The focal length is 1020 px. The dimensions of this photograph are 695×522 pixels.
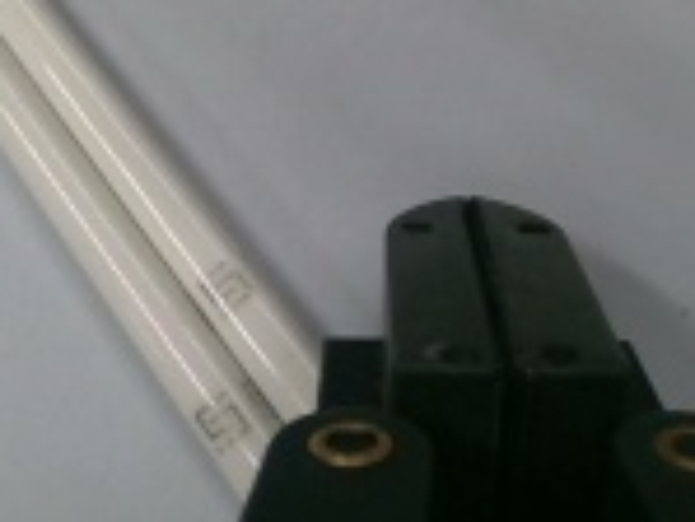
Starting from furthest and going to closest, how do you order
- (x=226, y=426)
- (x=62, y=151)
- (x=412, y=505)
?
(x=62, y=151) > (x=226, y=426) > (x=412, y=505)

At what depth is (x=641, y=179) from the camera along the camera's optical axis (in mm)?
116

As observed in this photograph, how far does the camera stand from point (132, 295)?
93 millimetres

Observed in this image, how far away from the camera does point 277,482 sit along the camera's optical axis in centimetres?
6.6

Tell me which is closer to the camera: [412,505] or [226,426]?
[412,505]

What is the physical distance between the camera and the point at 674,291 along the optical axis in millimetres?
112

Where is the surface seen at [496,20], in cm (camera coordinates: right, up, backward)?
(1.8, 2.9, -12.1)

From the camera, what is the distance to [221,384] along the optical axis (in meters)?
0.091

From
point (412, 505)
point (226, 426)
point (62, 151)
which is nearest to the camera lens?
point (412, 505)

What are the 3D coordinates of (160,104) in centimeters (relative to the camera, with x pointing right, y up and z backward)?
(-2.2, 1.8, -11.8)

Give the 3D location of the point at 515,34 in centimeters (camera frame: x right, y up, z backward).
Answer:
(2.0, 2.7, -12.1)

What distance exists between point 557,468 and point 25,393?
62 millimetres

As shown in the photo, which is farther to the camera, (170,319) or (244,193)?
(244,193)

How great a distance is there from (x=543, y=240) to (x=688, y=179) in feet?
0.116

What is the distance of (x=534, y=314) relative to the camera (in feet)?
0.262

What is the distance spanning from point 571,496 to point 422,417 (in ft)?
0.042

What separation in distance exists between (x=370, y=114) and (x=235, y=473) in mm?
48

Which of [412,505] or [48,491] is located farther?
[48,491]

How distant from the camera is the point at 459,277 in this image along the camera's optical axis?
85 mm

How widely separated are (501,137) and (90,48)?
0.163ft

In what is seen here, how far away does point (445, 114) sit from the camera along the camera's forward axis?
0.118 metres

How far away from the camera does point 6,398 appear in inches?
4.38
